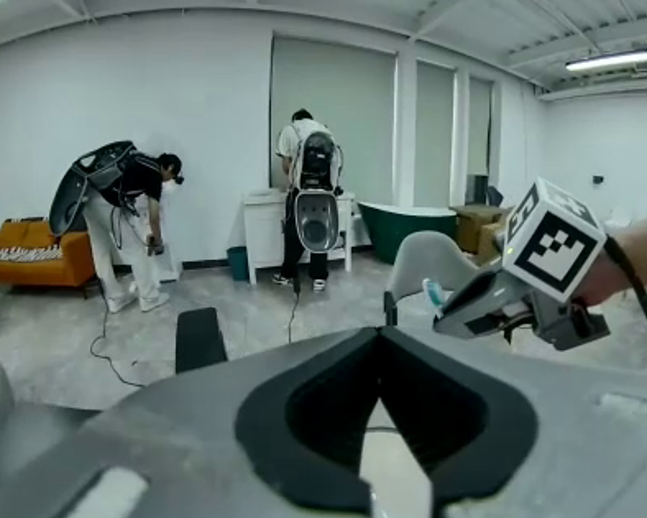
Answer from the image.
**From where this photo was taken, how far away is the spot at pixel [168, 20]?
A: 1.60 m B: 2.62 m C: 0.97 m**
A

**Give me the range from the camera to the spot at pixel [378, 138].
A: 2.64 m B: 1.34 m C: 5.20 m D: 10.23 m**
A

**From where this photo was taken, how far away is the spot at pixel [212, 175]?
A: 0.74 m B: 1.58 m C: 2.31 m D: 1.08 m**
C

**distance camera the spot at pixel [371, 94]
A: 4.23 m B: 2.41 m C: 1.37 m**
B

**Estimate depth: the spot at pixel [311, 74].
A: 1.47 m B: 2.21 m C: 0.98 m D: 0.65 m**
B

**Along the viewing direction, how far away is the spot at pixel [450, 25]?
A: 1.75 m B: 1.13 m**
A

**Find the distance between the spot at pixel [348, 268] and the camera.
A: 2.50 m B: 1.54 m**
A

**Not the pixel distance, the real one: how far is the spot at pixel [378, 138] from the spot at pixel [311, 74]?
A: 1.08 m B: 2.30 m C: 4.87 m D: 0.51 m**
A

